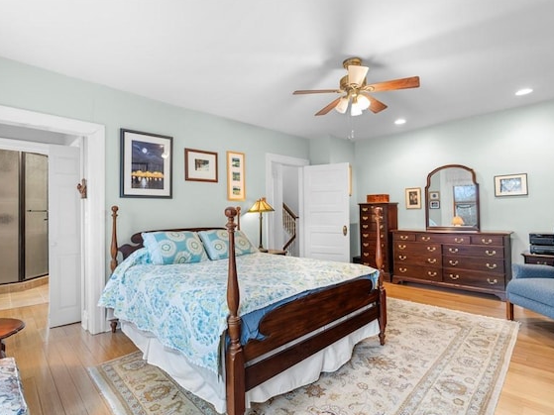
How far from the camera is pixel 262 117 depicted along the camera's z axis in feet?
14.4

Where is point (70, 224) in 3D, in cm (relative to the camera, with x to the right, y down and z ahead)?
(-241, 20, 361)

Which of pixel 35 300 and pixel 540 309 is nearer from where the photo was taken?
pixel 540 309

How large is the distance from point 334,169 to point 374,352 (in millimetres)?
3085

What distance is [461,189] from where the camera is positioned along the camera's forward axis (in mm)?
4606

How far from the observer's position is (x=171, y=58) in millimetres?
2763

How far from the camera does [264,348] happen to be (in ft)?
5.75

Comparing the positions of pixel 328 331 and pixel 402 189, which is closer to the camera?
pixel 328 331

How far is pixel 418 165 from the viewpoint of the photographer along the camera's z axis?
512cm

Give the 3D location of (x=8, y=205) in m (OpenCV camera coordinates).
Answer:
(-4.33, -0.03, 5.01)

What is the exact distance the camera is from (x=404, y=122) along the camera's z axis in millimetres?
4718

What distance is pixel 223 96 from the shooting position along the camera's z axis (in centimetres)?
362

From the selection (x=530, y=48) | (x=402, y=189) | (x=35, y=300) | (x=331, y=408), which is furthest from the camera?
(x=402, y=189)

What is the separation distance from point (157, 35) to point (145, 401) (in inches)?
104

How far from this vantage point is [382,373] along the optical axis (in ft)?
7.25

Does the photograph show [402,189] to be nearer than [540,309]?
No

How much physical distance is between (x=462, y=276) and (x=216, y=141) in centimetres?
403

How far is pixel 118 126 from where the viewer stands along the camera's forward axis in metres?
3.42

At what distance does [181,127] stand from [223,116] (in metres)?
0.67

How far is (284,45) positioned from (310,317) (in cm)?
216

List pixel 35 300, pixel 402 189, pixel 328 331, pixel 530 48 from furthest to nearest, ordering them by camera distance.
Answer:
pixel 402 189
pixel 35 300
pixel 530 48
pixel 328 331

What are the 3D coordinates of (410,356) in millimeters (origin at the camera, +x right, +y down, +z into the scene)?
(1125, 1245, 2461)

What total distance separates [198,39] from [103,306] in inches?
102
